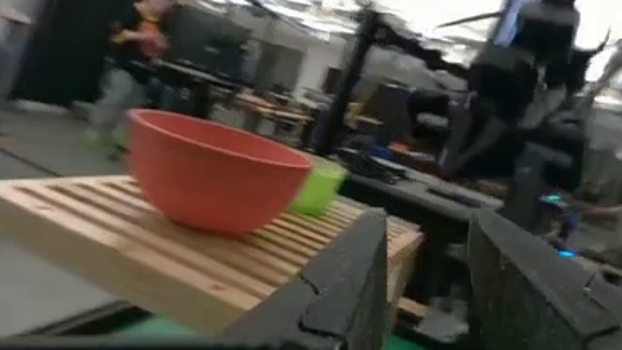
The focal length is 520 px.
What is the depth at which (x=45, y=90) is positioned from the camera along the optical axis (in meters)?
5.217

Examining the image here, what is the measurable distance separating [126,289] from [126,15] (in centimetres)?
536.4

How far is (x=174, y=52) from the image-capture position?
5.007 metres

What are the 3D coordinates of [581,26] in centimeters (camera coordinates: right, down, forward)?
(26.9, -14.8, 47.9)

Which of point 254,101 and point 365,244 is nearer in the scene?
point 365,244

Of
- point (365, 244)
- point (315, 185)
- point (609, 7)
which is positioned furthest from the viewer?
point (609, 7)

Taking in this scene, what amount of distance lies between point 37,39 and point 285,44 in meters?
2.290

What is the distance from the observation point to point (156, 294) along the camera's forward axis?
33.0cm

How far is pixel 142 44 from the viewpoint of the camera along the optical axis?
16.422 feet

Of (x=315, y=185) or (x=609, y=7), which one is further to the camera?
(x=609, y=7)

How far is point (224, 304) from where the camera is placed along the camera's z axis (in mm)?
315

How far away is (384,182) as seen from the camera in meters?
1.239

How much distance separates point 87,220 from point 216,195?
86mm

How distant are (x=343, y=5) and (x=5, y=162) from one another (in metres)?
3.027

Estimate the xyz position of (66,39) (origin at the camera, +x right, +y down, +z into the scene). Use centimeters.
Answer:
(-231.5, -131.0, 523.3)

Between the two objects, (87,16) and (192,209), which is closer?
(192,209)

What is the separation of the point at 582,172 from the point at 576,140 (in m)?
0.033

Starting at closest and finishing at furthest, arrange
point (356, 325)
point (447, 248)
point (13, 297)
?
1. point (356, 325)
2. point (447, 248)
3. point (13, 297)

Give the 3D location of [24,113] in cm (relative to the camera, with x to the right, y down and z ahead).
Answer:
(-274.8, -61.4, 540.6)

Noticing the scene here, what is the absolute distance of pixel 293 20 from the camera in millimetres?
5086

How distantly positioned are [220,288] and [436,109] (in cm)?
29.8

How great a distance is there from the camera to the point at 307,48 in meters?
5.088

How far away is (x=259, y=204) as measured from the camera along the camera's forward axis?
39.8 centimetres
